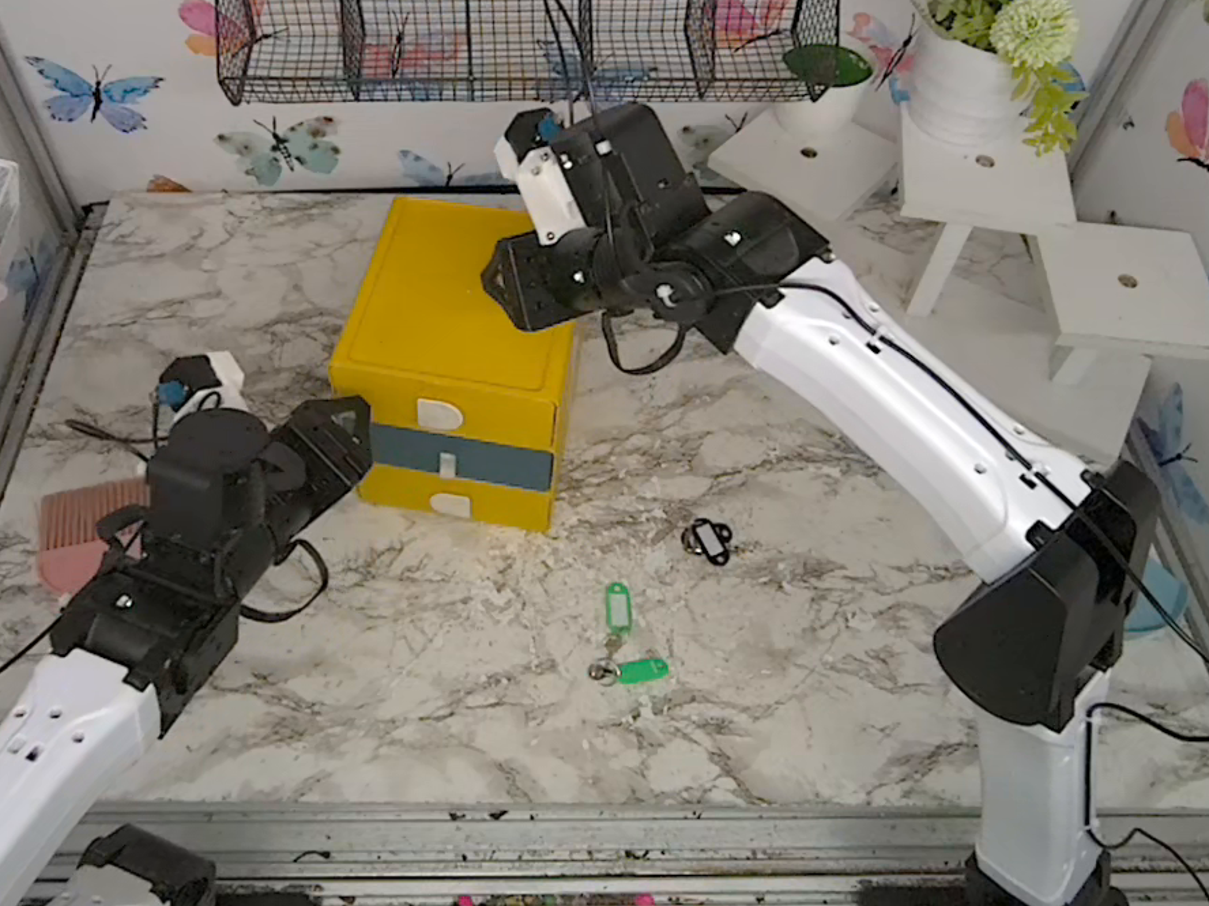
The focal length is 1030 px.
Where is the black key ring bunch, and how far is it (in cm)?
(708, 538), 96.3 cm
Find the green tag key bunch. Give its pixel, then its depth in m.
(609, 671), 0.884 m
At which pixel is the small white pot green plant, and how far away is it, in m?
(828, 78), 1.038 m
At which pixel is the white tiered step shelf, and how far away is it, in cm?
(1065, 321), 92.9 cm
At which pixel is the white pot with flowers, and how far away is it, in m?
(997, 56), 0.863 m
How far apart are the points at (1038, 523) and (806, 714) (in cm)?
44.9
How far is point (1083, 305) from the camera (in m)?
0.940
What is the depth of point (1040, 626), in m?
0.475
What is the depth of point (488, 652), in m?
0.902
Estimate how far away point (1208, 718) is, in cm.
86.2
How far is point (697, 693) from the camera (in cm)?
87.6
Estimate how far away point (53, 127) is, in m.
1.168
